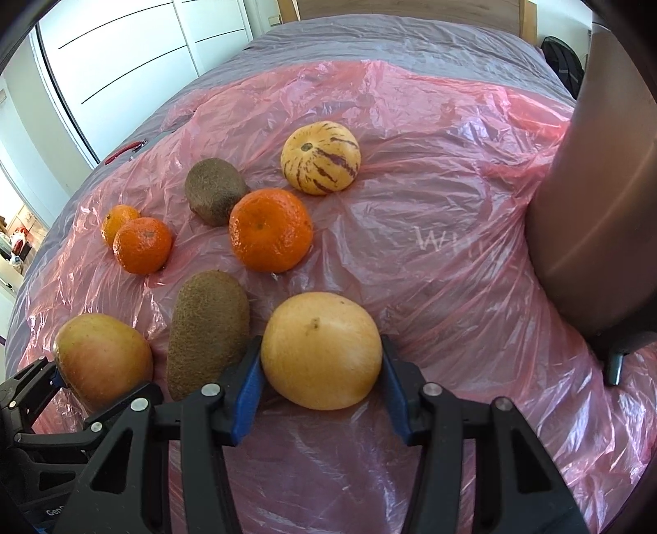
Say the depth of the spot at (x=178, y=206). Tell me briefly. The spot at (x=178, y=206) appears at a camera distance of 0.180 m.
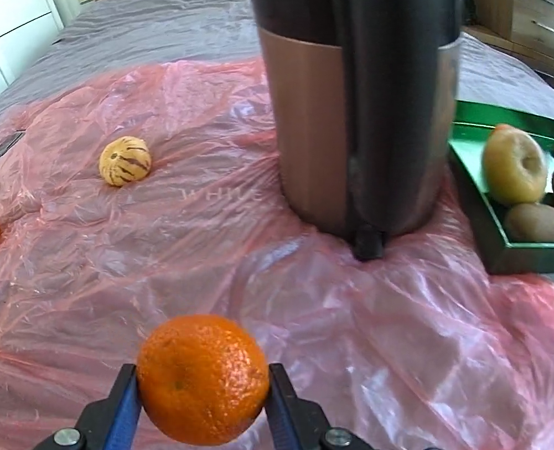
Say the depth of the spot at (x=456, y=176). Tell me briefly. The spot at (x=456, y=176) appears at a camera distance of 0.273 m.
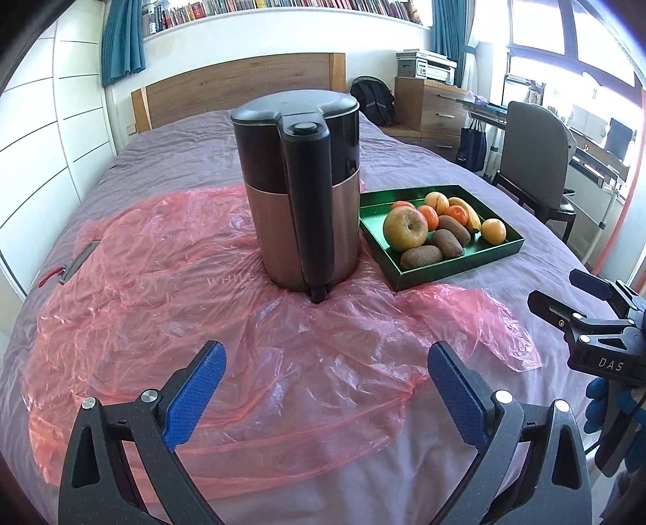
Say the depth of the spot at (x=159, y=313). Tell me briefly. The spot at (x=159, y=313) appears at a camera distance of 0.286 m.
